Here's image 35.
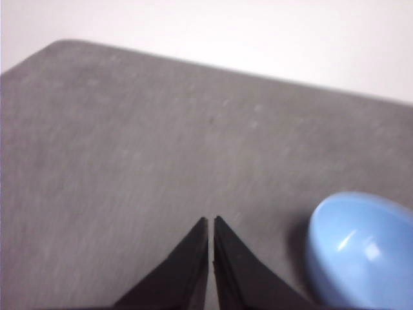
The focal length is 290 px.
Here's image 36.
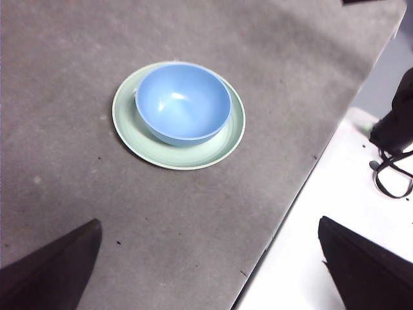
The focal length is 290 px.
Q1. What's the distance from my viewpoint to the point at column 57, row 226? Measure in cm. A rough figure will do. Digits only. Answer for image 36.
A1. 36

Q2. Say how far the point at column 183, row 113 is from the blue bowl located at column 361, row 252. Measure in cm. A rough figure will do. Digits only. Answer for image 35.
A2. 33

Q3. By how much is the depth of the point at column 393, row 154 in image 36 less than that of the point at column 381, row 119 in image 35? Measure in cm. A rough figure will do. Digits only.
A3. 18

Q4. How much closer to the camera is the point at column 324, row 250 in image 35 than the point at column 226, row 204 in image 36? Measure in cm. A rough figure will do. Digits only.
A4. 12

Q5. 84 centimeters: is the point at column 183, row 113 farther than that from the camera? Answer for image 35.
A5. nope

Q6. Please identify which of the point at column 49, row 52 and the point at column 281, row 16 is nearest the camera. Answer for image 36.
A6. point at column 49, row 52

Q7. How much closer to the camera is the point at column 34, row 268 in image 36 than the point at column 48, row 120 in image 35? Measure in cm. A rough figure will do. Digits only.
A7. 31

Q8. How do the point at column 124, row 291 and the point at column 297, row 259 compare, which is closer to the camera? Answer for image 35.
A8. point at column 124, row 291

